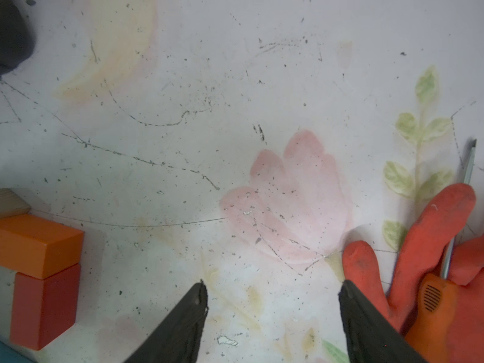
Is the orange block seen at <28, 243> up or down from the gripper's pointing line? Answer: Down
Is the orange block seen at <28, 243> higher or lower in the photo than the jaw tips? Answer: Higher
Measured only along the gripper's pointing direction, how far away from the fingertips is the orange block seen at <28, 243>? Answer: 6.0cm
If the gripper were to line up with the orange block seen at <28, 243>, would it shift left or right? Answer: Left
